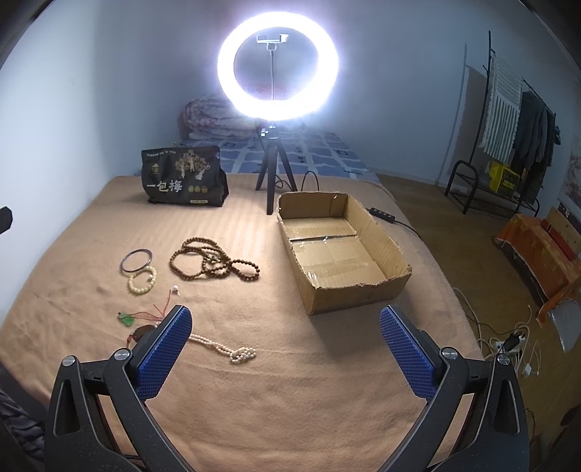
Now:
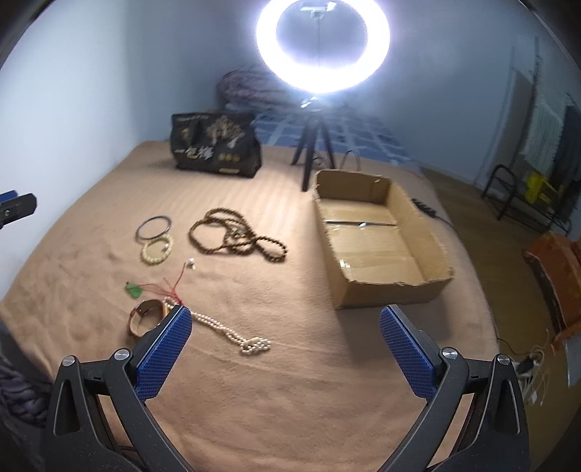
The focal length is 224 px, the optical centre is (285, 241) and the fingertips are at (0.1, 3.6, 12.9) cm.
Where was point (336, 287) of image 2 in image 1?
[306, 296]
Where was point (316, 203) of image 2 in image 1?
[281, 225]
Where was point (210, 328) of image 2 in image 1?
[201, 345]
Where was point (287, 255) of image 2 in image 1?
[260, 274]
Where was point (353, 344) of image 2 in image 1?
[328, 343]
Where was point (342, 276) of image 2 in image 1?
[309, 285]
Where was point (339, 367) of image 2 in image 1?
[319, 365]
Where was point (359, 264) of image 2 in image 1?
[325, 274]
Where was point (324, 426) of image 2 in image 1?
[315, 417]
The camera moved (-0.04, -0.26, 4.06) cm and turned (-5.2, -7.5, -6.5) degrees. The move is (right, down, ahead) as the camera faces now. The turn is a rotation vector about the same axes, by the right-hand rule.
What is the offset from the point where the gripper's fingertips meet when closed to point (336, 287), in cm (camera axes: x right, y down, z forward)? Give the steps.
Same point in image 1: (306, 296)
Lens distortion: small
Without the rotation = (306, 296) rotated by (5.2, 7.5, 6.5) degrees = (330, 279)
Parallax in y = 279 - 287 = -8 px, too small to triangulate
Depth by eye ≈ 25.7 cm
Right of the camera ≈ 6.0 cm
Down from the camera ≈ 5.5 cm
From the fingertips = (right, down, depth) - fingertips = (6.0, 5.5, 25.7) - (0.1, 3.6, 12.9) = (5.9, 1.9, 12.8) cm
Between the fingers? no
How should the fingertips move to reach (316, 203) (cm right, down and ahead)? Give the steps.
Same point in image 1: (281, 225)
Lens distortion: small
Without the rotation = (281, 225) rotated by (5.2, 7.5, 6.5) degrees = (314, 206)
Parallax in y = 206 - 203 = 3 px, too small to triangulate
Depth by eye ≈ 33.3 cm
Right of the camera = (x - centre x) * depth / focal length = (316 - 285) * 33.3 / 224 = 4.6 cm
Down from the camera = (y - centre y) * depth / focal length = (203 - 241) * 33.3 / 224 = -5.6 cm
From the fingertips = (right, down, depth) - fingertips = (4.6, -5.6, 33.3) - (0.1, 3.6, 12.9) = (4.5, -9.2, 20.4) cm
Between the fingers? no
